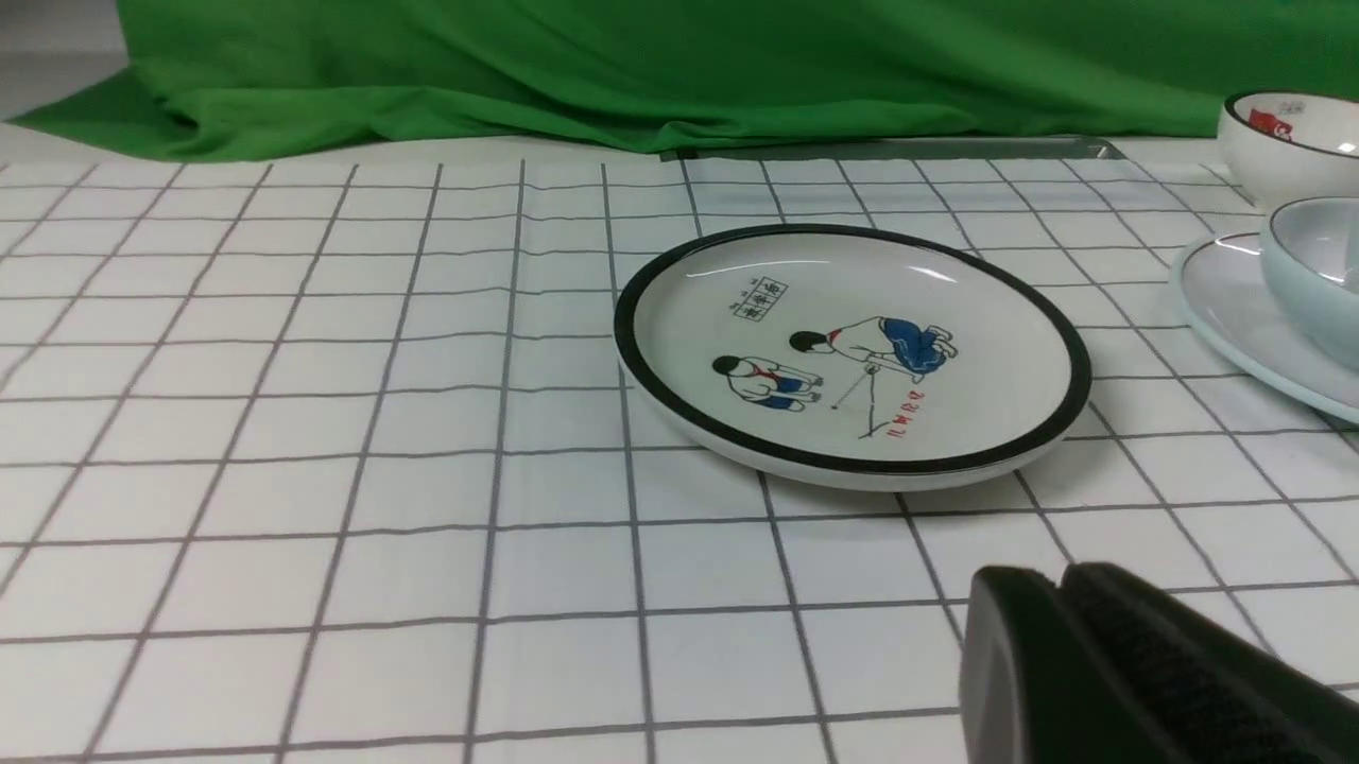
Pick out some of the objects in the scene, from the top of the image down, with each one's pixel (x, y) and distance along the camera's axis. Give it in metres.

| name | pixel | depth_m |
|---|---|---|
| green cloth | [205, 80] | 0.572 |
| white bowl with black rim | [1283, 148] | 0.522 |
| light blue bowl | [1309, 256] | 0.442 |
| light blue plate | [1220, 289] | 0.455 |
| white plate with black rim | [841, 357] | 0.406 |

